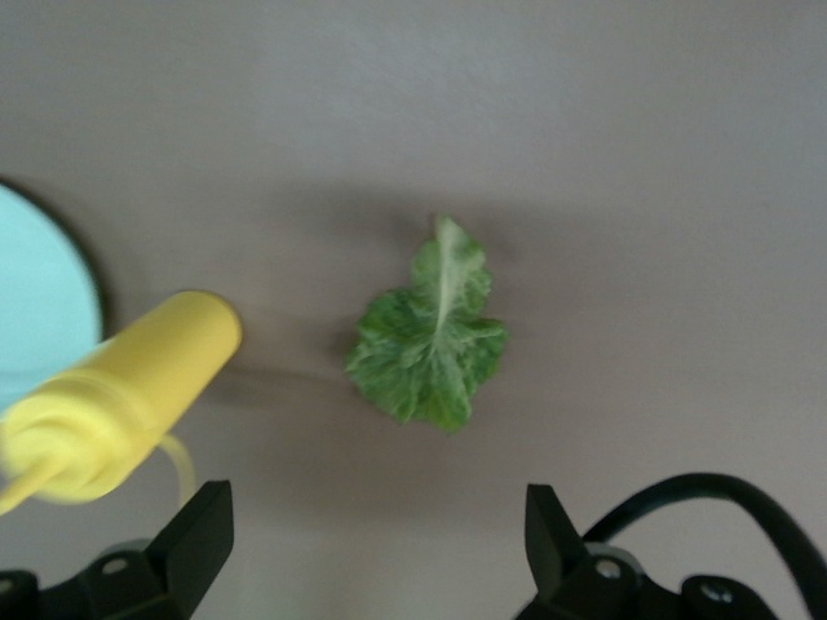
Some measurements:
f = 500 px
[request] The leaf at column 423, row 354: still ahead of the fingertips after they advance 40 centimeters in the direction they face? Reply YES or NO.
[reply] NO
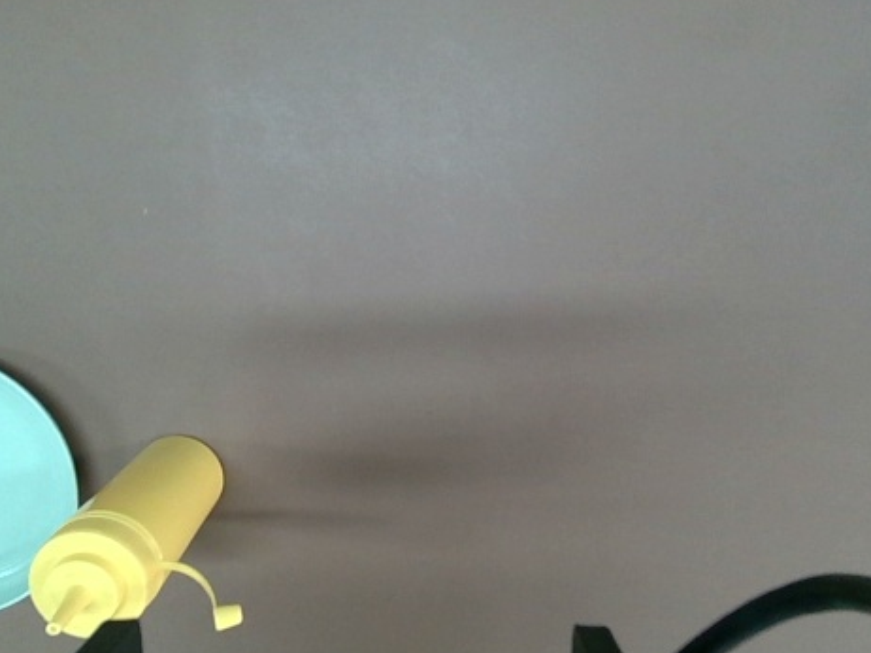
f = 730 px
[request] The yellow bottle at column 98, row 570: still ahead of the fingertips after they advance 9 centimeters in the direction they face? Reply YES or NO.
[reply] YES
